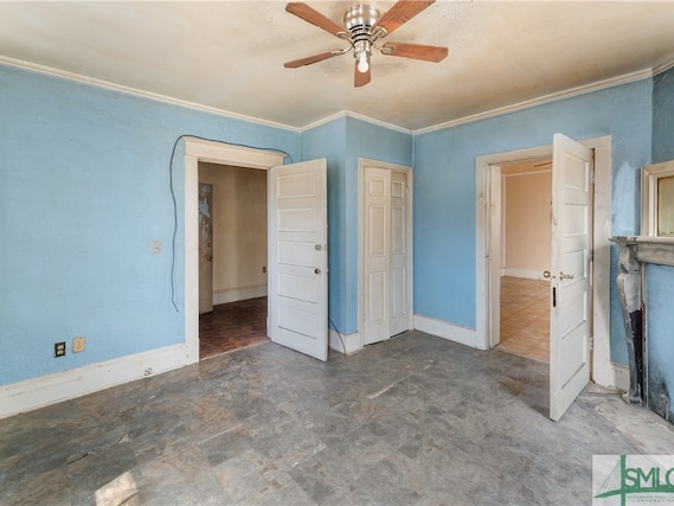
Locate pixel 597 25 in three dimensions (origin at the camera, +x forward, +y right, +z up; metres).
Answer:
(1.97, 1.57, 1.37)

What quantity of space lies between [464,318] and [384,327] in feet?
3.04

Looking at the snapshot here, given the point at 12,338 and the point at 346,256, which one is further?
the point at 346,256

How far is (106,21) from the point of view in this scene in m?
1.91

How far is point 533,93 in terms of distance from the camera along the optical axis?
116 inches

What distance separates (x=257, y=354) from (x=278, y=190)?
6.00 ft

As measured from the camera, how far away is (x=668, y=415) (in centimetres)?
225

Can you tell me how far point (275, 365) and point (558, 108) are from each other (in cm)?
359

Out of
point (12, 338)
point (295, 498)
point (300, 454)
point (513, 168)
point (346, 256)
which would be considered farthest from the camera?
point (513, 168)

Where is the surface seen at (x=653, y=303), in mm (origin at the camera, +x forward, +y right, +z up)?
(2413, 2334, -376)

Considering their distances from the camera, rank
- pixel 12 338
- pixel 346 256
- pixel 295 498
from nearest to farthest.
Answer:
pixel 295 498 < pixel 12 338 < pixel 346 256

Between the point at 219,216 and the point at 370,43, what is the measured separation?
4.49 m

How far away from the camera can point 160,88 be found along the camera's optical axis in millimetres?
2813

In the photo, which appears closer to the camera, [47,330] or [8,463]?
[8,463]

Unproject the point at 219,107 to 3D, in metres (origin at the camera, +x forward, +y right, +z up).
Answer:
(3.25, -1.18, 1.46)

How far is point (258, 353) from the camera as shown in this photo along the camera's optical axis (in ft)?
11.5

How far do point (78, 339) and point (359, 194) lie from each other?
2.88 metres

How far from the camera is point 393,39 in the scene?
84.0 inches

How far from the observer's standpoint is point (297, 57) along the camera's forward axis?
231 centimetres

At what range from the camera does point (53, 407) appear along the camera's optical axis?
8.16 feet

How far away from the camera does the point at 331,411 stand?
2.41 m

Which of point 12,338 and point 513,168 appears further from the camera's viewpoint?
point 513,168

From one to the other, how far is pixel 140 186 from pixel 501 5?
301 cm
